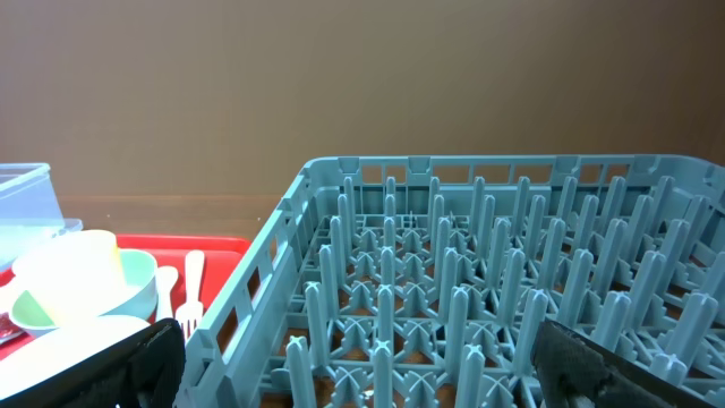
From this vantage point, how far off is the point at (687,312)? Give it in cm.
Roughly 28.1 cm from the viewpoint.
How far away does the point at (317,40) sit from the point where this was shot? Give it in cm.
About 54.1 cm from the camera.
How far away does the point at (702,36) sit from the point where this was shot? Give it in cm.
Around 50.4 cm.
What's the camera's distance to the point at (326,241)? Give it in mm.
Close to 477 mm.
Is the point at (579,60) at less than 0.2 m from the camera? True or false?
False
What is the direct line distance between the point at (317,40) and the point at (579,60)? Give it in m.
Roughly 0.381 m.
